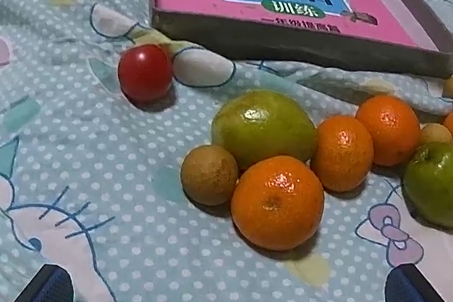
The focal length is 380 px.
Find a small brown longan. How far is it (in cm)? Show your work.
Location: (210, 174)
Edge pixels: (198, 204), (219, 145)
Span in the image = √((219 − 198)² + (204 − 145)²) = 63 px
True span ≈ 2.7 cm
Depth = focal length × true span / span in the image = 380 × 2.7 / 63 = 16.3 cm
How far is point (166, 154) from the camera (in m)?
0.17
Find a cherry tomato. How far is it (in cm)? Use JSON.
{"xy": [145, 73], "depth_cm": 17.9}
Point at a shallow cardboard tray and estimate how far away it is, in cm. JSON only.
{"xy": [301, 45], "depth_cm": 21.1}
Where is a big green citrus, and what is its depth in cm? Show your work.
Location: (264, 128)
Edge pixels: (211, 134), (312, 121)
Span in the image = √((312 − 211)² + (134 − 121)²) = 102 px
True span ≈ 4.9 cm
Depth = focal length × true span / span in the image = 380 × 4.9 / 102 = 18.3 cm
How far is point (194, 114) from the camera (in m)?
0.20
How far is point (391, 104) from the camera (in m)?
0.20
